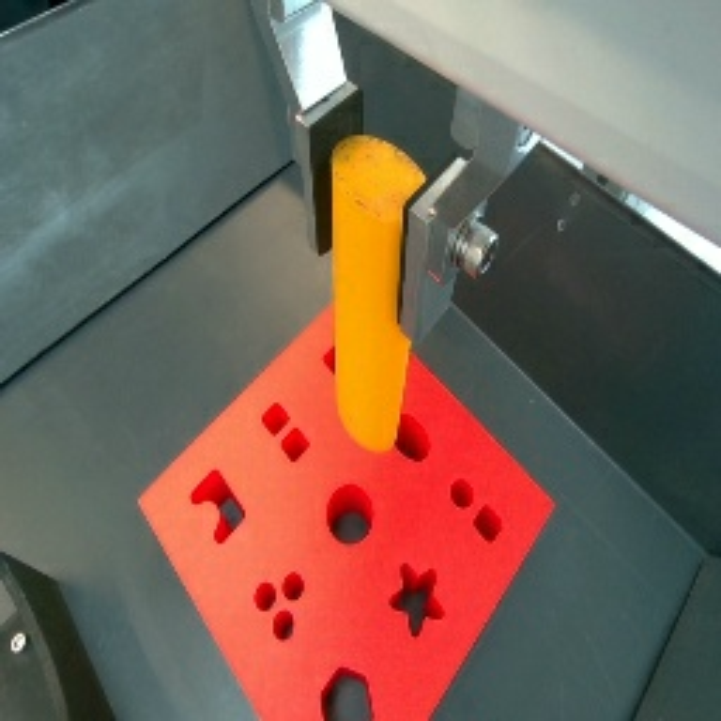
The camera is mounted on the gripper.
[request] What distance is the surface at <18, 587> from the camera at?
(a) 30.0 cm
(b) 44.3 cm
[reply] (a) 30.0 cm
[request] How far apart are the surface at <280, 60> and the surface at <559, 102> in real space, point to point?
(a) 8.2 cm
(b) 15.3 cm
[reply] (a) 8.2 cm
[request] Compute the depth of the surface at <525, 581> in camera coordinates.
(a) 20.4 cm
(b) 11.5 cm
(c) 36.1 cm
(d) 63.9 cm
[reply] (c) 36.1 cm
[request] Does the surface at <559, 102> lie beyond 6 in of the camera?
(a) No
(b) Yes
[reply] (a) No
